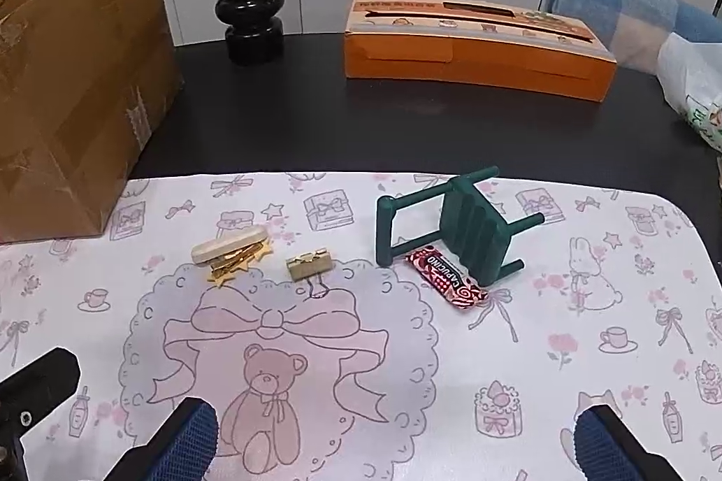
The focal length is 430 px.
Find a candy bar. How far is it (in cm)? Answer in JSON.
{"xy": [448, 278], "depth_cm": 30.4}
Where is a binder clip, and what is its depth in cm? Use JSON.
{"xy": [311, 267], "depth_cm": 30.8}
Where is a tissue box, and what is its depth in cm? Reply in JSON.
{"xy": [478, 48], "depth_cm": 43.9}
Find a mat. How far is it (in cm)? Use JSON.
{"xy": [533, 412], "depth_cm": 26.1}
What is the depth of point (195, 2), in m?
1.053
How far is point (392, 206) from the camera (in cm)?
27.1
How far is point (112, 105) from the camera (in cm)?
31.8
